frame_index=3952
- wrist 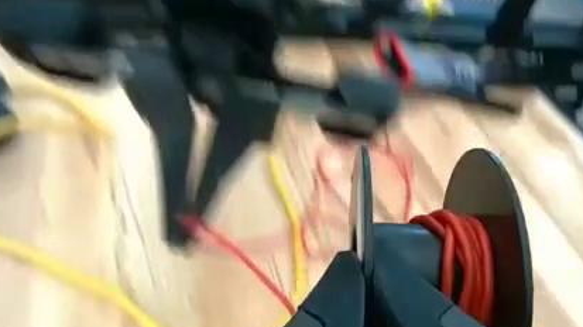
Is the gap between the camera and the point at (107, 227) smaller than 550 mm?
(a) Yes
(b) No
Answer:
a
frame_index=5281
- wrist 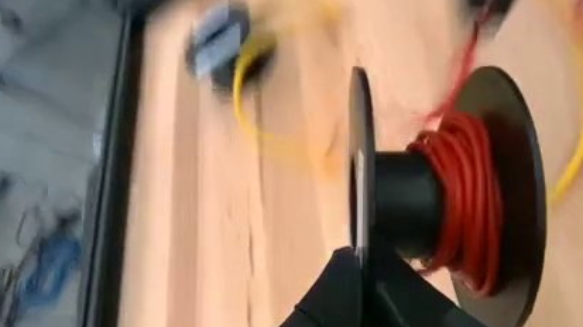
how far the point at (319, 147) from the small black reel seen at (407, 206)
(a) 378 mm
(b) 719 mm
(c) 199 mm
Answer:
c
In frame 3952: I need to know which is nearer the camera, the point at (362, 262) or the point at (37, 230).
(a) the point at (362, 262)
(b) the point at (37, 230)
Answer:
a
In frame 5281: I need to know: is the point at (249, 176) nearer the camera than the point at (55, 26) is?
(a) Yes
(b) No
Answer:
a
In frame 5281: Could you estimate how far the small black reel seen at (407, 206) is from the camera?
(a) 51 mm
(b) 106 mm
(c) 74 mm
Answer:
b
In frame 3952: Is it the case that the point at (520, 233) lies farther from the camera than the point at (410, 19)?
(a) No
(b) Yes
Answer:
a
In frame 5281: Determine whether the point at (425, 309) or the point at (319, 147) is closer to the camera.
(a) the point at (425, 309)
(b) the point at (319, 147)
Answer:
a
